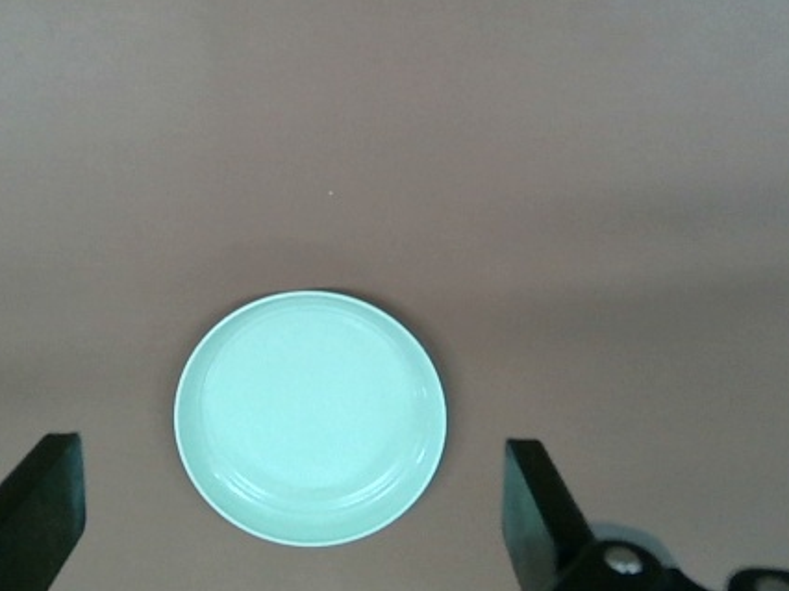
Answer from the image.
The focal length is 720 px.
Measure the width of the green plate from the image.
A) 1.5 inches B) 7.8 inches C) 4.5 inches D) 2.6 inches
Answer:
B
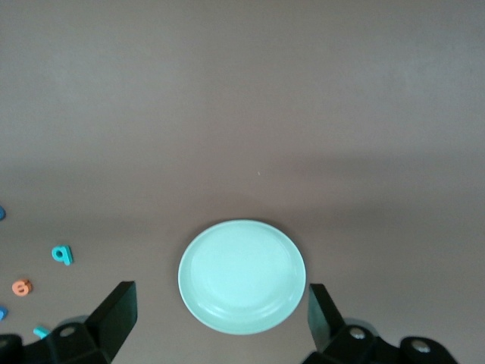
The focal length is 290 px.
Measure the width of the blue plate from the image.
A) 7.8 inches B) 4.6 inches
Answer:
A
